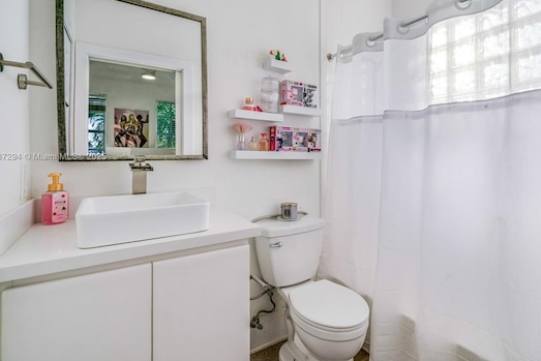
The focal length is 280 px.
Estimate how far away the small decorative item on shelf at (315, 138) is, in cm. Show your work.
Endpoints: (314, 128), (314, 151)
Physical size ≈ 16.2 cm
Size in pixels = 151 - 128 = 23 px
Distance = focal length · physical size / size in pixels = 280 · 16.2 / 23 = 197.2 cm
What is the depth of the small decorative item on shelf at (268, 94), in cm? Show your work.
Endpoints: (269, 76), (269, 112)
Physical size ≈ 22.3 cm
Size in pixels = 112 - 76 = 36 px
Distance = focal length · physical size / size in pixels = 280 · 22.3 / 36 = 173.4 cm
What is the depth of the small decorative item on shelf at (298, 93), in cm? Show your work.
Endpoints: (279, 91), (317, 95)
Physical size ≈ 25.7 cm
Size in pixels = √((317 - 279)² + (95 - 91)²) = 38 px
Distance = focal length · physical size / size in pixels = 280 · 25.7 / 38 = 189.4 cm
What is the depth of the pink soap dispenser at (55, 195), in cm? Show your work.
Endpoints: (55, 172), (55, 224)
Physical size ≈ 21.1 cm
Size in pixels = 224 - 172 = 52 px
Distance = focal length · physical size / size in pixels = 280 · 21.1 / 52 = 113.6 cm
